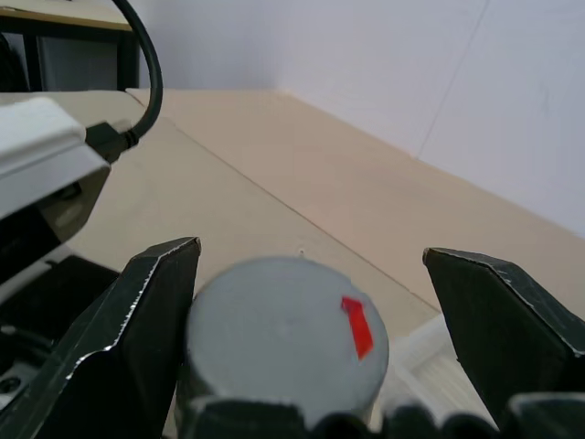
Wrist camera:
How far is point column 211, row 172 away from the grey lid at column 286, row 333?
40.1cm
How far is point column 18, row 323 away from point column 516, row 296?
14.0cm
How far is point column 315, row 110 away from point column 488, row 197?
41.7cm
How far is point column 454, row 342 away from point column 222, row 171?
40.7cm
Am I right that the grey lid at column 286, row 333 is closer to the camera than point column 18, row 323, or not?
yes
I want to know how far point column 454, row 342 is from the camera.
8.6cm
